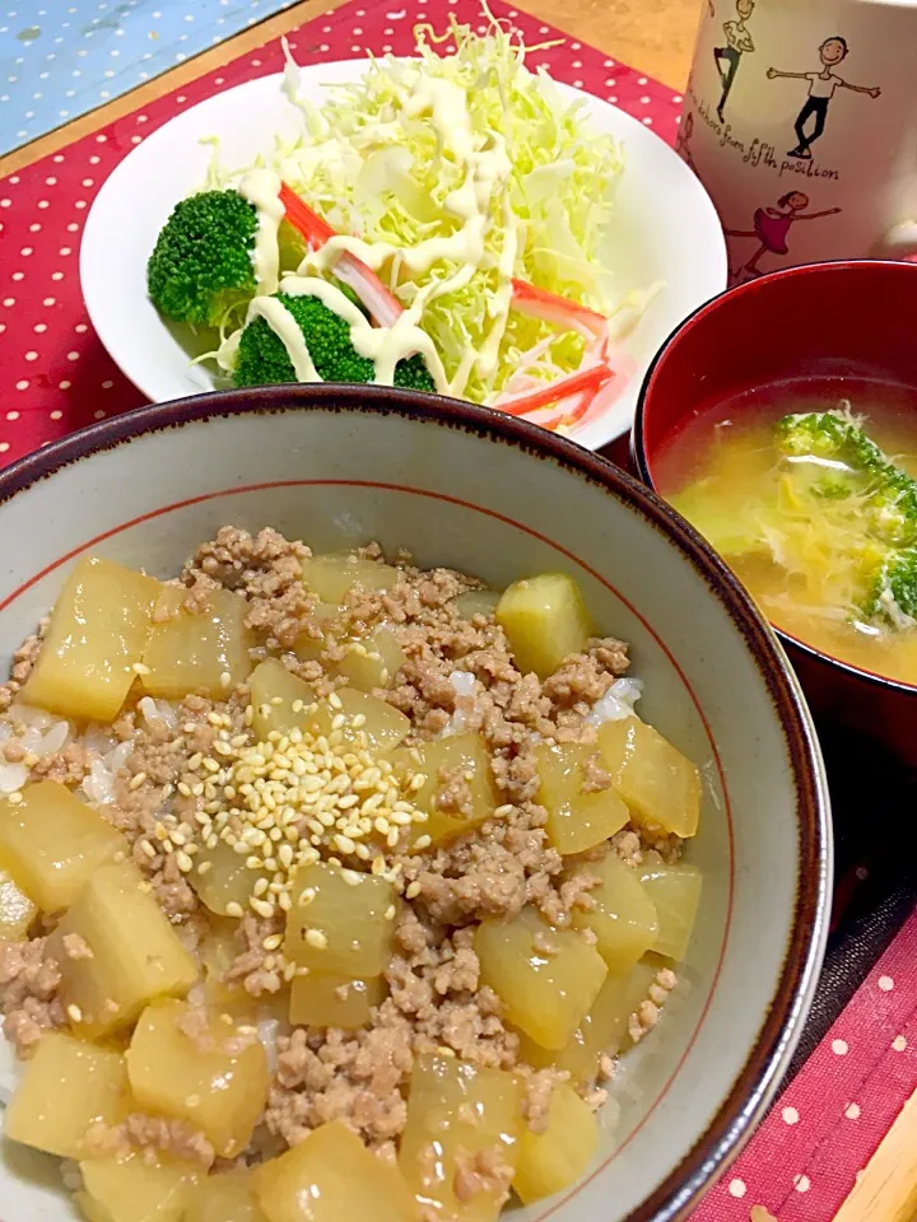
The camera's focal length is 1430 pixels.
[request] What's the actual width across the diced daikon cube seen at (119, 952)?
[reply] 2.6cm
[request] Length of the broccoli floret seen at (322, 351)?
[reply] 4.8cm
[request] How long is the white salad plate physically?
[reply] 17.5cm
